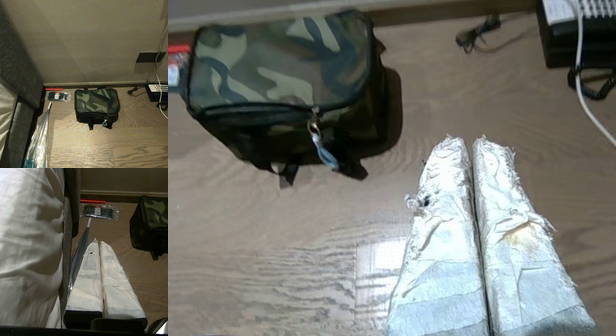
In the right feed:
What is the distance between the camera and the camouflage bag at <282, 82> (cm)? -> About 68.5 cm.
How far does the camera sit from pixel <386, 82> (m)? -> About 0.860 m.
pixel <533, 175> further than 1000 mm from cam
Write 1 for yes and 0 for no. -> 0
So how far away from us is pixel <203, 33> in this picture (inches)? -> About 29.3 in.
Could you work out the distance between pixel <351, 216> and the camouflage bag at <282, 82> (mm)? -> About 261 mm.
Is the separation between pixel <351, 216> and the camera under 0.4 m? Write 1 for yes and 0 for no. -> 0
